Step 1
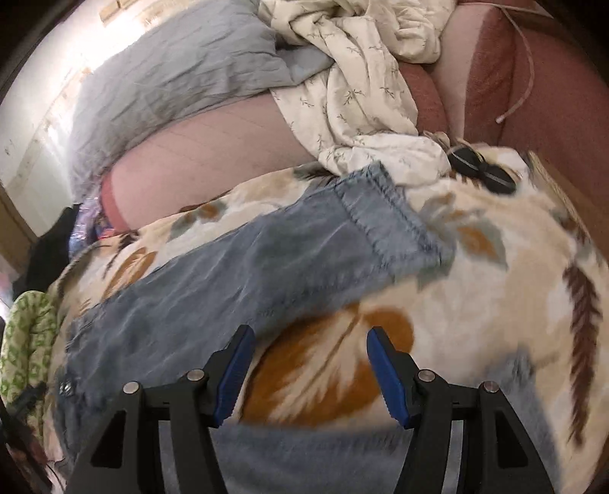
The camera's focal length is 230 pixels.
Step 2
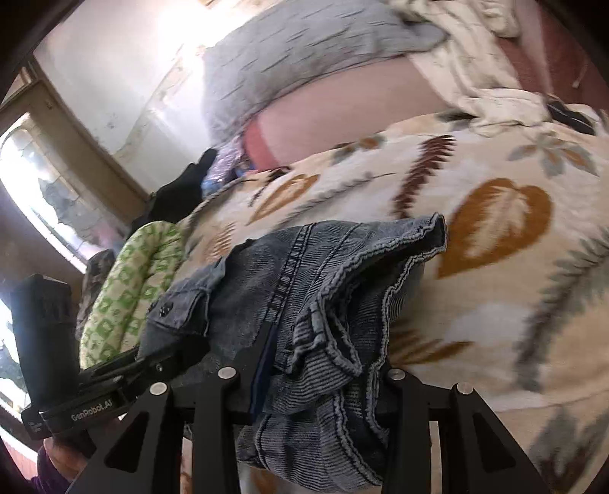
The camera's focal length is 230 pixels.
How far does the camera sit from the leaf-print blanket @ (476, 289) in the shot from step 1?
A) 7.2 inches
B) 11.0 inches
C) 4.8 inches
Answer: A) 7.2 inches
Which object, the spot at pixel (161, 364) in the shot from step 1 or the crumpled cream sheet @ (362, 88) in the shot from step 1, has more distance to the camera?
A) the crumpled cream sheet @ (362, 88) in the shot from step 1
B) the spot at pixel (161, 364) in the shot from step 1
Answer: A) the crumpled cream sheet @ (362, 88) in the shot from step 1
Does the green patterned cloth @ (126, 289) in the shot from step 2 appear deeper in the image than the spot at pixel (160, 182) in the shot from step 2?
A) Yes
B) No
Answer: B) No
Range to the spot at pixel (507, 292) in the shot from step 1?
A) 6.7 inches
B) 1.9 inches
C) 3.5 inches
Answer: A) 6.7 inches
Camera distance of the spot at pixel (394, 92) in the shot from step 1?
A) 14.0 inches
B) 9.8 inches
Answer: B) 9.8 inches
